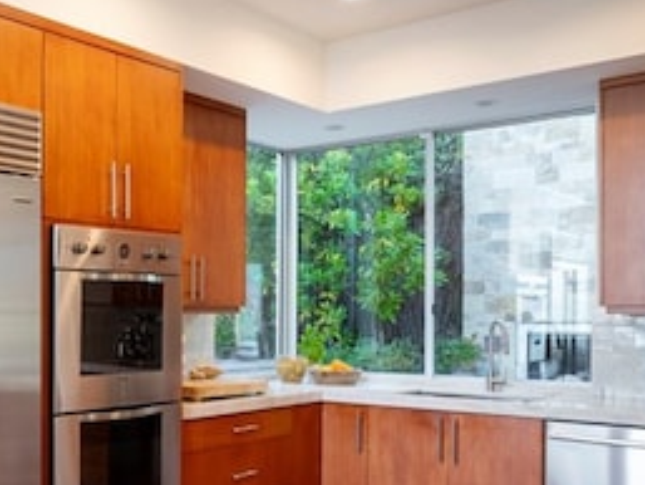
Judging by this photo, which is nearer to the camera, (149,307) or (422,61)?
(149,307)

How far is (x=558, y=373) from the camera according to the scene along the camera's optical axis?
4.90m

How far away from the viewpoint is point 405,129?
5304mm

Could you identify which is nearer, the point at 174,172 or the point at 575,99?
the point at 174,172

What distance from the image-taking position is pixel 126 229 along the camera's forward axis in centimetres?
343

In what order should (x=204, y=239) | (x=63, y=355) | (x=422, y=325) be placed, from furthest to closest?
(x=422, y=325)
(x=204, y=239)
(x=63, y=355)

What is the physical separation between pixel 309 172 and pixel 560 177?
155cm

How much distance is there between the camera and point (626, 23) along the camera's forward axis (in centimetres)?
414

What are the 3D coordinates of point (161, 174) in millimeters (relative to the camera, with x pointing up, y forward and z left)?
(288, 3687, 686)

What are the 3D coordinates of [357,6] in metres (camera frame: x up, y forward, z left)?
(1.10, 4.39, -0.14)

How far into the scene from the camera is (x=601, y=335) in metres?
4.66

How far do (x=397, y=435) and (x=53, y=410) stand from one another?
1.91m

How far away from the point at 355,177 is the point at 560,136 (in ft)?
3.93

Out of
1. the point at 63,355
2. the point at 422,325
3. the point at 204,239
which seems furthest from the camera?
the point at 422,325

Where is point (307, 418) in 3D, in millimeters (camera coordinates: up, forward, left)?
(-902, 4445, 80)

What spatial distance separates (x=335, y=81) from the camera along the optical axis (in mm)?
4850

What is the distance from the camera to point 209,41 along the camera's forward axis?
13.3ft

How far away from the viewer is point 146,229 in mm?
3560

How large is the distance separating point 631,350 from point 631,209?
741 mm

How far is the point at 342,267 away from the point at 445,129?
1.00 metres

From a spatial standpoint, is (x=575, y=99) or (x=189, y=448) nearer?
(x=189, y=448)

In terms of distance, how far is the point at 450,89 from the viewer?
4499 mm

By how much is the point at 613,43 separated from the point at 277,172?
2248 mm
